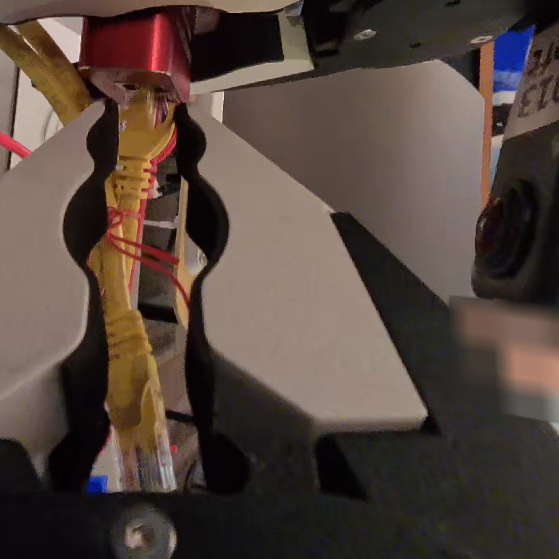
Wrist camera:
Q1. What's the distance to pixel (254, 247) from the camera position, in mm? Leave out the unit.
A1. 90

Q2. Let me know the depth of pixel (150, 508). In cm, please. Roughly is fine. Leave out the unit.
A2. 6

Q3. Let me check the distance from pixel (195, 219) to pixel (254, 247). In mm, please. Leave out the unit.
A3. 22

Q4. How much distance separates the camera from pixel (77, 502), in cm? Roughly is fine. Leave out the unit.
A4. 5

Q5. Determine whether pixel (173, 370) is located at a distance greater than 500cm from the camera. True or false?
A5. false

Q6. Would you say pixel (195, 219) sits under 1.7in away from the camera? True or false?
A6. false

